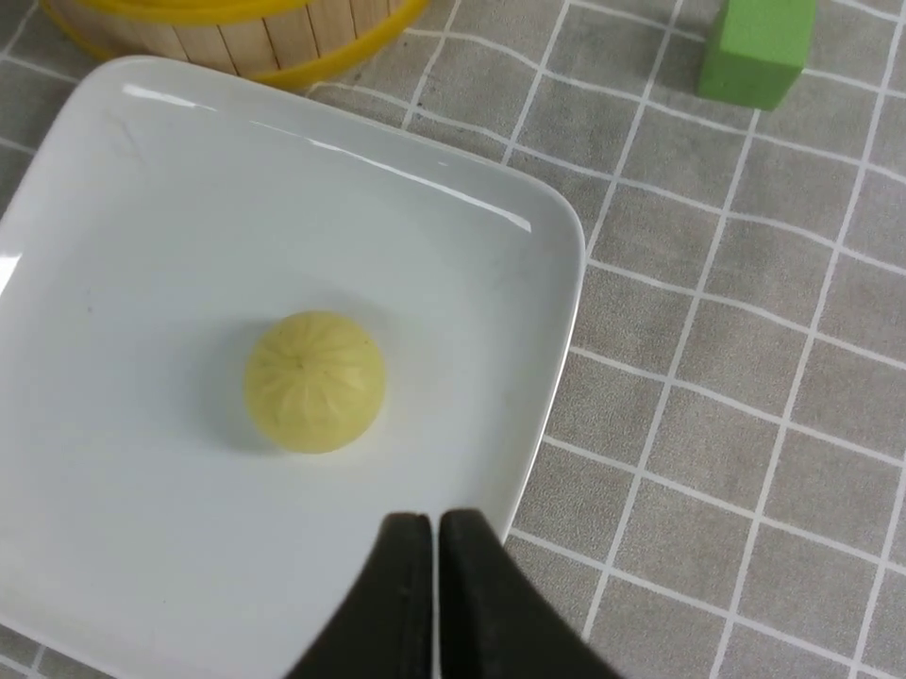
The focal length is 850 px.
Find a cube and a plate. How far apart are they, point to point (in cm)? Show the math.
Cube: at (757, 50), depth ≈ 35.7 cm
Plate: at (90, 503), depth ≈ 34.7 cm
Gap across the image ≈ 33.1 cm
Depth gap = 35.7 - 34.7 = 1.0 cm
Distance = √(gap across the image² + depth gap²) = √(33.1² + 1.0²) = 33.1 cm
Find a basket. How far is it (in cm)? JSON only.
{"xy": [287, 43], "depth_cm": 37.3}
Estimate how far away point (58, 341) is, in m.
0.366
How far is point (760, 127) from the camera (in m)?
0.385
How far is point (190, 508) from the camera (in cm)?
34.4
